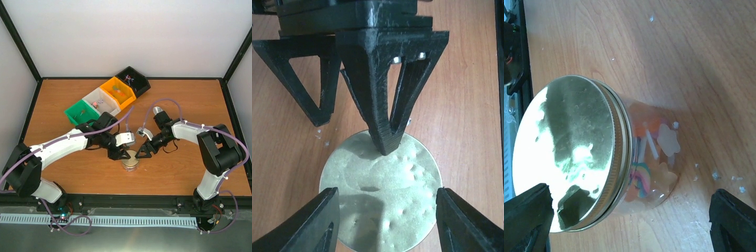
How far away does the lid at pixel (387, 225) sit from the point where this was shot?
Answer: 127 millimetres
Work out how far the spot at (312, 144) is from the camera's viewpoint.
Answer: 206 millimetres
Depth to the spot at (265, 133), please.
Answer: 203 millimetres
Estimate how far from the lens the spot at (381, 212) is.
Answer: 129 millimetres
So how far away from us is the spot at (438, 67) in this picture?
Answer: 254 millimetres
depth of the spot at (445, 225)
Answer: 82 millimetres
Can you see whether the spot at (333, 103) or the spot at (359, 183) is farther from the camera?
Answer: the spot at (333, 103)
